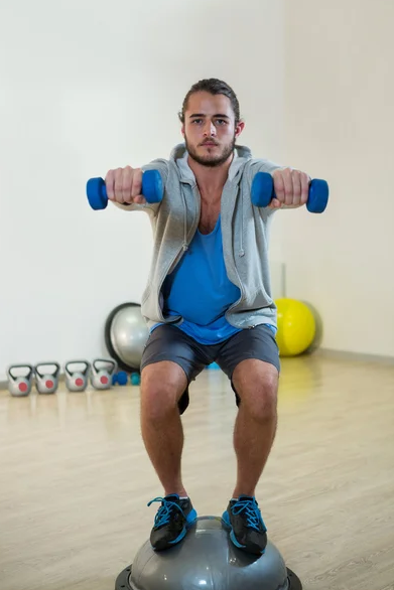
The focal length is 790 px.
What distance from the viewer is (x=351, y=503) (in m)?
2.67

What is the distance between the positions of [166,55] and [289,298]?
2.20 meters

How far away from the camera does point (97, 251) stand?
17.9ft

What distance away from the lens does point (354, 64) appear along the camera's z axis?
6045 mm

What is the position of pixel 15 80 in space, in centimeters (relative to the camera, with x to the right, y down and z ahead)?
(-116, -137, 502)

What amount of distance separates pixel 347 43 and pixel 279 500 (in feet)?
14.4

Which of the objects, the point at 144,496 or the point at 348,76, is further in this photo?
the point at 348,76

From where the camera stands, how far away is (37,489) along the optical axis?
292cm

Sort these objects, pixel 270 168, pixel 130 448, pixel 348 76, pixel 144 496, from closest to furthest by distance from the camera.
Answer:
1. pixel 270 168
2. pixel 144 496
3. pixel 130 448
4. pixel 348 76

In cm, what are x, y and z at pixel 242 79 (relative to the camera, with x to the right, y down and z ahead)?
(36, -173, 629)

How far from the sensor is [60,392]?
196 inches

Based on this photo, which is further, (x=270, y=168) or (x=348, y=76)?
(x=348, y=76)

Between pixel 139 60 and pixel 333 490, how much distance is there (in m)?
3.81

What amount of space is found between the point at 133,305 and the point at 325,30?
2739 mm

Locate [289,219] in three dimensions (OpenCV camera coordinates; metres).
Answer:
(0.79, -0.64, 6.72)

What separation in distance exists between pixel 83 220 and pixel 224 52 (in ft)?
6.15

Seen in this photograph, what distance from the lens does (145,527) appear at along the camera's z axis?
8.17ft

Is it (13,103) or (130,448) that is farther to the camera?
(13,103)

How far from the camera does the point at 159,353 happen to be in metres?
2.07

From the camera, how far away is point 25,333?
5127mm

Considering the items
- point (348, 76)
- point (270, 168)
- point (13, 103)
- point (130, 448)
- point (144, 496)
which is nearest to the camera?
point (270, 168)

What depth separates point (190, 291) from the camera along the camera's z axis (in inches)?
85.7

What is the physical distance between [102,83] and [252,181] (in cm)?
363
